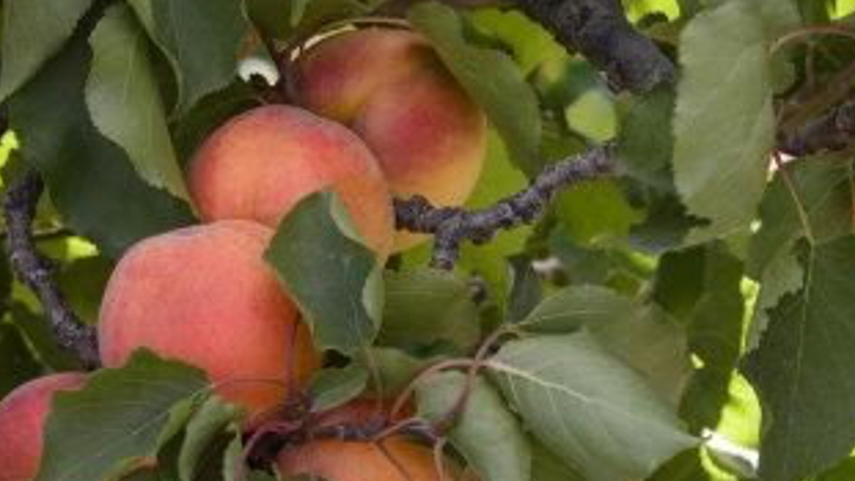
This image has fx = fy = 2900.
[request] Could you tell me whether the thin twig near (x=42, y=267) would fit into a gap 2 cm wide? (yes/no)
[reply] yes
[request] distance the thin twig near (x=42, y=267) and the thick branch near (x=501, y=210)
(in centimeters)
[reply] 12.3
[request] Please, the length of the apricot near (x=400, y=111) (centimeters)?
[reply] 5.1
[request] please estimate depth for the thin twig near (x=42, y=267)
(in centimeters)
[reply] 71.2
